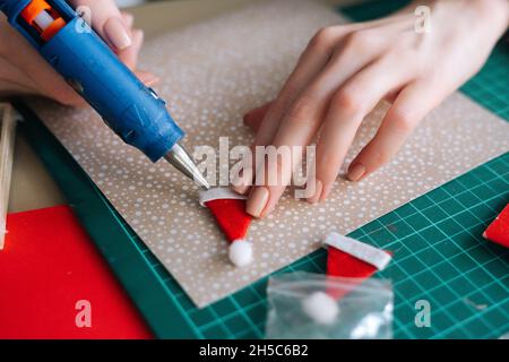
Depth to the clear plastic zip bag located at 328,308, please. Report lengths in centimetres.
32 cm
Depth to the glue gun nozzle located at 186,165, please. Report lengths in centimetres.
38 cm
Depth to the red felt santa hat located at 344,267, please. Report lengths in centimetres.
34 cm
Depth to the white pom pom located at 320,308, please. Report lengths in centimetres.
32 cm
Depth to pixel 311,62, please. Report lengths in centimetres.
41 cm
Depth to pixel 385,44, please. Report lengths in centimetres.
40 cm
